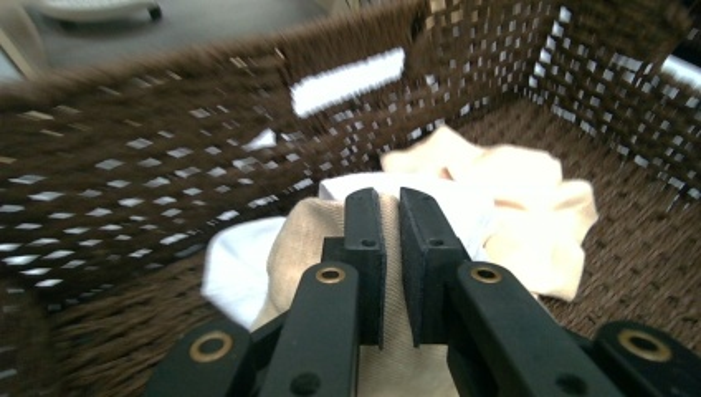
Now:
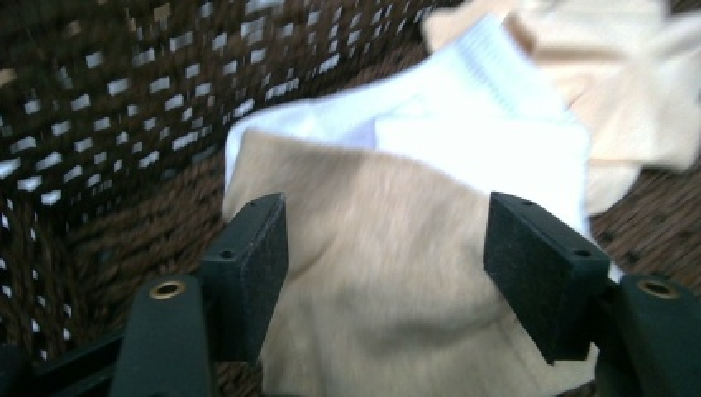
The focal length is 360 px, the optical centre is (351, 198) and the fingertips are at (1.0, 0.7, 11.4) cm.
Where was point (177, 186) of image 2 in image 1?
[160, 279]
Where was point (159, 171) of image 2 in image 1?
[145, 263]
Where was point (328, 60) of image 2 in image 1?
[300, 182]
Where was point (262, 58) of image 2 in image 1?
[247, 183]
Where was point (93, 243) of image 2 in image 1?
[75, 327]
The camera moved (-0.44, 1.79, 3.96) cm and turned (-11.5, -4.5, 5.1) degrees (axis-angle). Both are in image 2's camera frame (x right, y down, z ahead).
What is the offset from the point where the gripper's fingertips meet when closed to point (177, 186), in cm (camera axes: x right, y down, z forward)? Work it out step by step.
Match in image 1: (160, 279)
Lens distortion: small
Corrected for the turn = (160, 279) rotated by (11.5, 4.5, -5.1) degrees = (204, 218)
Disparity in y = 218 - 186 = 32 px
Pixels from centre = 218 - 198 = 20 px
Depth = (focal length · move down - pixels from centre · move ahead) / disparity = (360 · 1.79 - 20 · 3.96) / 32 = (644.4 - 79.2) / 32 = 565.2 / 32 = 17.7 cm
Right of the camera = (x - centre x) · depth / focal length = (177 - 351) · 17.7 / 360 = -8.6 cm
Down from the camera = (y - centre y) · depth / focal length = (186 - 198) · 17.7 / 360 = -0.6 cm
Offset = (right, down, depth) - fingertips = (-8.6, -0.6, 17.7) - (1.0, 0.7, 11.4) = (-9.6, -1.3, 6.3) cm
Between the fingers? no
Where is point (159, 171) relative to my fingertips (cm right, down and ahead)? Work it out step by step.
Match in image 1: (145, 263)
Lens distortion: small
Corrected for the turn = (145, 263) rotated by (11.5, 4.5, -5.1) degrees = (188, 205)
Disparity in y = 205 - 171 = 34 px
Pixels from centre = 205 - 198 = 7 px
Depth = (focal length · move down - pixels from centre · move ahead) / disparity = (360 · 1.79 - 7 · 3.96) / 34 = (644.4 - 27.72) / 34 = 616.68 / 34 = 18.1 cm
Right of the camera = (x - centre x) · depth / focal length = (159 - 351) · 18.1 / 360 = -9.7 cm
Down from the camera = (y - centre y) · depth / focal length = (171 - 198) · 18.1 / 360 = -1.4 cm
Offset = (right, down, depth) - fingertips = (-9.7, -1.4, 18.1) - (1.0, 0.7, 11.4) = (-10.7, -2.1, 6.7) cm
Between the fingers? no
